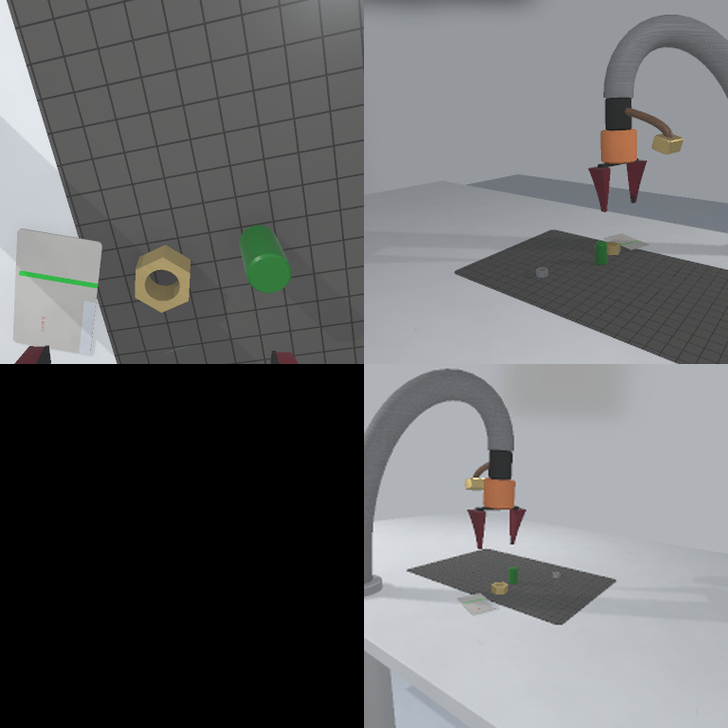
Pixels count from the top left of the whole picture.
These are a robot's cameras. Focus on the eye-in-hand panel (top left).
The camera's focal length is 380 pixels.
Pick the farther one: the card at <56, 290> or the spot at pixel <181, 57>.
card at <56, 290>
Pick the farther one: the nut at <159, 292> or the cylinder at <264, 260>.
nut
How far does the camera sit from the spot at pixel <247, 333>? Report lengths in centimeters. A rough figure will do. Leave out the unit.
25
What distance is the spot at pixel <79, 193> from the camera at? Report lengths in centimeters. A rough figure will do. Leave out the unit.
23
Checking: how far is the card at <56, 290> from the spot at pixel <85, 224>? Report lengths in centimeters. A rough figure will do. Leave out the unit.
5
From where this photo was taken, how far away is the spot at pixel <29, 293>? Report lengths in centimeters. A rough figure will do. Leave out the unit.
25
